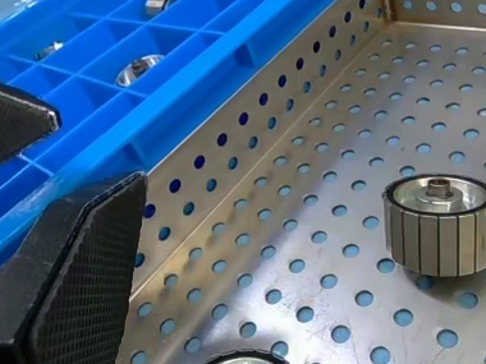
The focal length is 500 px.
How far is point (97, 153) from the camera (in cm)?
18.4
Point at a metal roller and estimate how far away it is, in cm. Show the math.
Pixel: (441, 217)
Edge pixels: (440, 175), (440, 275)
Apparent size = 275 - 175 = 100 px
Real size ≈ 3.2 cm
Distance = focal length · real size / apparent size = 500 · 3.2 / 100 = 16.0 cm
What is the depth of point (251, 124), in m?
0.233
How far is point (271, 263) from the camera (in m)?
0.192
